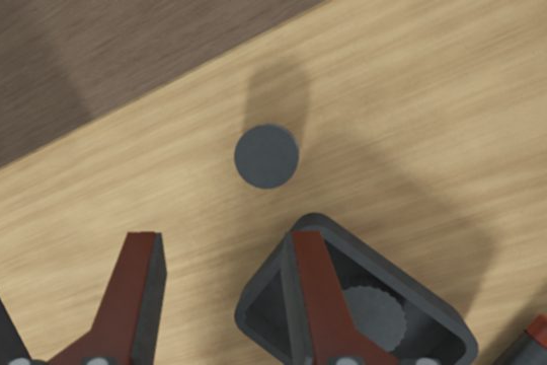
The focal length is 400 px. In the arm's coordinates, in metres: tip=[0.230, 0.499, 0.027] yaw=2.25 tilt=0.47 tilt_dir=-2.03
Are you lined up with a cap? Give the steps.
Cap: at (266, 155)
Where the gripper would land: (264, 184)
Gap right in the picture: about 0.001 m
Gap up in the picture: about 0.014 m
Picture right, in the arm's axes = (cos(yaw), sin(yaw)) = (cos(2.25), sin(2.25)) = (-0.628, 0.778)
Picture up, in the arm's axes = (-sin(yaw), cos(yaw)) = (-0.778, -0.628)
Move = gap right * picture right + gap up * picture up = 0.001 * (-0.628, 0.778) + 0.014 * (-0.778, -0.628) = (-0.012, -0.008) m
New position = tip + move = (0.230, 0.499) + (-0.012, -0.008) = (0.218, 0.491) m
Distance to move = sqrt((-0.012)^2 + (-0.008)^2) = 0.014 m
Lined up (within 0.02 m)? 0.014 < 0.02, so yes
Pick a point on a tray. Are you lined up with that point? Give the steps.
Tray: at (419, 325)
Where the gripper would land: (264, 184)
Gap right in the picture: about 0.084 m
Gap up in the picture: about -0.078 m
Picture right, in the arm's axes = (cos(yaw), sin(yaw)) = (cos(2.25), sin(2.25)) = (-0.628, 0.778)
Picture up, in the arm's axes = (-sin(yaw), cos(yaw)) = (-0.778, -0.628)
Move = gap right * picture right + gap up * picture up = 0.084 * (-0.628, 0.778) + (-0.078) * (-0.778, -0.628) = (0.008, 0.114) m
New position = tip + move = (0.230, 0.499) + (0.008, 0.114) = (0.238, 0.613) m
Distance to move = sqrt(0.008^2 + 0.114^2) = 0.114 m
Lined up (within 0.02 m)? 0.114 >= 0.02, so no
